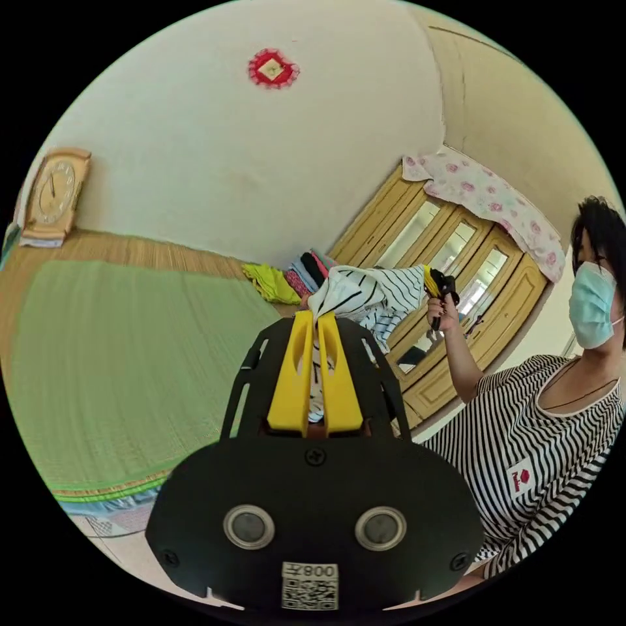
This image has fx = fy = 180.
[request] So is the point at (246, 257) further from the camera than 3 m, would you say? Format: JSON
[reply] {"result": false}
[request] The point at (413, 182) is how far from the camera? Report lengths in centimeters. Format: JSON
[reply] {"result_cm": 137.2}
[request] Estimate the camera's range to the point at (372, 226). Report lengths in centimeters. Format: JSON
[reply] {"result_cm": 169.3}
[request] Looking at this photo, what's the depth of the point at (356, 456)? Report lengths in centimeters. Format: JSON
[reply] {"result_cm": 4.7}
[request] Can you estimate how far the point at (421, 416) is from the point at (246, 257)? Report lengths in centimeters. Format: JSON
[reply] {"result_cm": 227.8}
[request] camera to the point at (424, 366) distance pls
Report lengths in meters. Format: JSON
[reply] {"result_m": 1.565}
